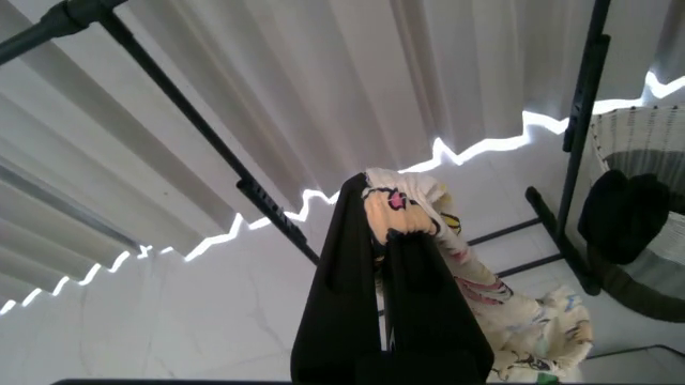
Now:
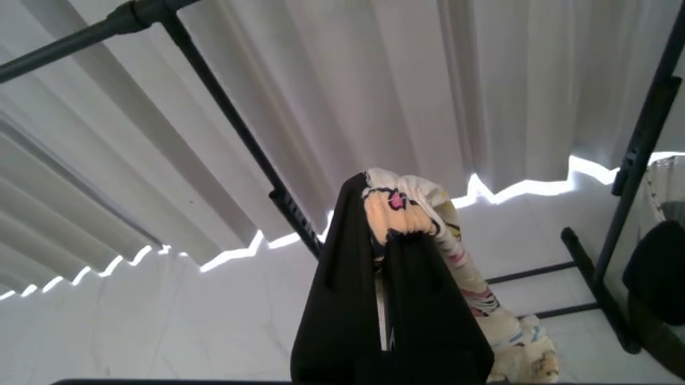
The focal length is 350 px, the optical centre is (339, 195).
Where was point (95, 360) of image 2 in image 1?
[87, 367]
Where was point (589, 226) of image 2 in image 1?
[547, 179]
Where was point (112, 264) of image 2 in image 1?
[91, 272]
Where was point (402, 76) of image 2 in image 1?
[360, 54]
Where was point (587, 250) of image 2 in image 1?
[549, 207]
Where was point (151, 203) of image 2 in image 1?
[123, 205]
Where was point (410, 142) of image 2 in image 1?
[375, 119]
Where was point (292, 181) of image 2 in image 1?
[265, 168]
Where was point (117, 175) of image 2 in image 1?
[83, 181]
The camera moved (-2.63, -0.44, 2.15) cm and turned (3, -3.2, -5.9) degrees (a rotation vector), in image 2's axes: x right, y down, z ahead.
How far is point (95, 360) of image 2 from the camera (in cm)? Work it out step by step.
Match in image 1: (87, 367)
Lens distortion: small
With the camera's turn undone = (87, 367) rotated by (-3, 3.2, 5.9) degrees = (93, 357)
Shift in y = 357 - 360 = -3 px, too small to triangulate
Depth by eye: about 144.5 cm
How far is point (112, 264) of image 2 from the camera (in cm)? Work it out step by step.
Match in image 1: (91, 272)
Lens distortion: small
With the camera's turn undone = (91, 272) rotated by (-3, 3.2, 5.9) degrees = (110, 264)
Shift in x = 110 - 112 = -2 px, too small to triangulate
Depth by eye: about 174.4 cm
